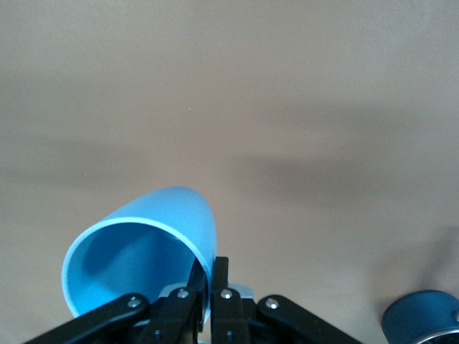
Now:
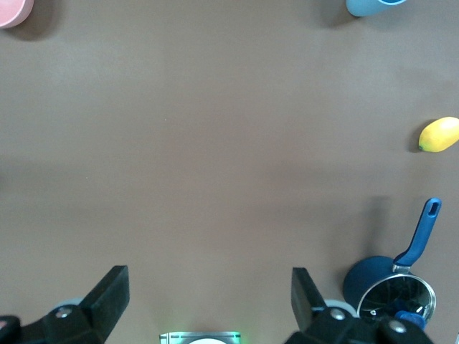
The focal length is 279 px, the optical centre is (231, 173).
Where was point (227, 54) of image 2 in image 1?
[287, 16]
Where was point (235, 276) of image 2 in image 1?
[259, 295]
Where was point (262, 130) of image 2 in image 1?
[320, 131]
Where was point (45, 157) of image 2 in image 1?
[30, 144]
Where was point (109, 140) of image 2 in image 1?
[112, 129]
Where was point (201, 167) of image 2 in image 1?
[231, 172]
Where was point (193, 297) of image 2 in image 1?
hidden
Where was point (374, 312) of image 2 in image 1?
out of view
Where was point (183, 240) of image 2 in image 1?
hidden
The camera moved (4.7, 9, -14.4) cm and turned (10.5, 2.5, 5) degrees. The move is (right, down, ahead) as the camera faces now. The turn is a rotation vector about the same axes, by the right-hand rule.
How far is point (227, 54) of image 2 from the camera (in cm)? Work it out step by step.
Same point in image 1: (287, 16)
Lens distortion: small
Corrected for the turn = (287, 16) rotated by (-10.5, -2.5, -5) degrees = (260, 75)
Parallax in x = 260 − 227 = 33 px
Pixels from centre = 260 − 231 = 29 px
Depth = (focal length × move right − pixels from centre × move ahead) / parallax = (279 × 4.7 − 29 × (-14.4)) / 33 = (1311.3 − (-417.6)) / 33 = 1728.9 / 33 = 52.4 cm
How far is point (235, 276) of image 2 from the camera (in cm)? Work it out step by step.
Same point in image 1: (259, 295)
Lens distortion: small
Corrected for the turn = (259, 295) rotated by (-10.5, -2.5, -5) degrees = (263, 358)
Parallax in y = 358 − 276 = 82 px
Pixels from centre = 358 − 173 = 185 px
Depth = (focal length × move down − pixels from centre × move ahead) / parallax = (279 × 9 − 185 × (-14.4)) / 82 = (2511 − (-2664)) / 82 = 5175 / 82 = 63.1 cm
